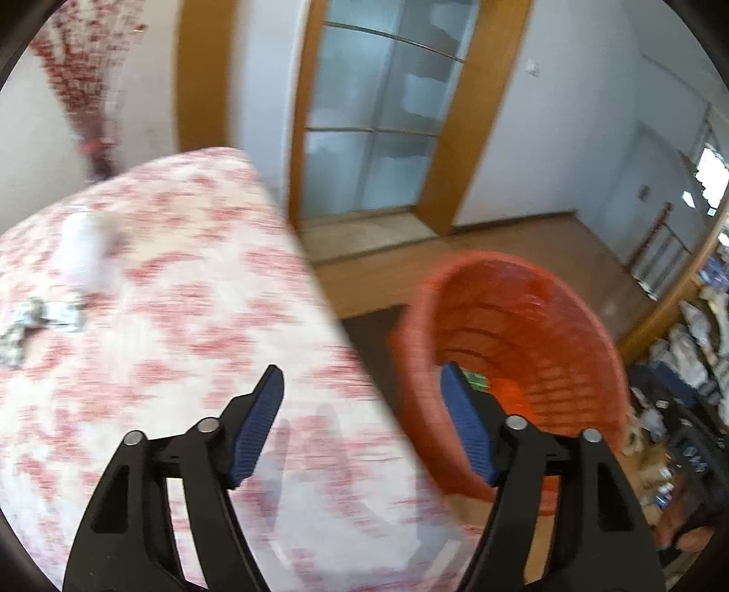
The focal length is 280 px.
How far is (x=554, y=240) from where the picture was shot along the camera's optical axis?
2196 millimetres

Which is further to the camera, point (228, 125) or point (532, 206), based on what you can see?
point (532, 206)

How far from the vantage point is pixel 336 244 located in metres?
1.46

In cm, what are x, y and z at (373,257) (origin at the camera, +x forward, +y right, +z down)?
(145.3, 5.0, -19.7)

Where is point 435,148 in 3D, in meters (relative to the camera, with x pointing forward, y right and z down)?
(1.474, 0.426, -0.880)

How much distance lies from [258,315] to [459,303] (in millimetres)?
250

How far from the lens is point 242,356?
0.16m

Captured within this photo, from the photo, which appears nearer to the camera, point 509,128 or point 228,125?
point 228,125

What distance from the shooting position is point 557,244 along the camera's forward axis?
2.16 meters

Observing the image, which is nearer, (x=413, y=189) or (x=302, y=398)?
(x=302, y=398)

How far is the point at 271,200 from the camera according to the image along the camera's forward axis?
29.4cm

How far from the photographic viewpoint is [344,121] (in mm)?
1139

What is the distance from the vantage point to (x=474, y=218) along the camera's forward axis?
69.43 inches

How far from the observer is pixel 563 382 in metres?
0.30

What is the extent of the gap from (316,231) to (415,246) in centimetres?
57.3

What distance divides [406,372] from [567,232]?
128.99 inches

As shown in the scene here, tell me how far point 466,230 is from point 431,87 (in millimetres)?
987

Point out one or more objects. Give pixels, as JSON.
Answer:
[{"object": "crumpled wrapper", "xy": [34, 321]}]
